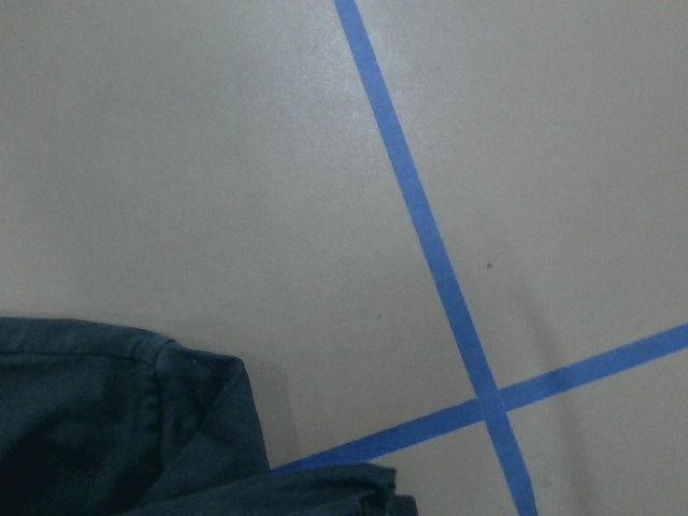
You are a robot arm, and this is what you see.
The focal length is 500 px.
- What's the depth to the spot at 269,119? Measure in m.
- 0.237 m.
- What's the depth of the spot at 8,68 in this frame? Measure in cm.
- 24.5 cm.
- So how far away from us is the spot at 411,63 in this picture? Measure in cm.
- 23.9 cm.
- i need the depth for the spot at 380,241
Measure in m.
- 0.228 m.
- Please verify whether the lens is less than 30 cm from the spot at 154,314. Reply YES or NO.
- YES.
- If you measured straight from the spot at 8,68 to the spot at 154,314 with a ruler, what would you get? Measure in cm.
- 14.5 cm.
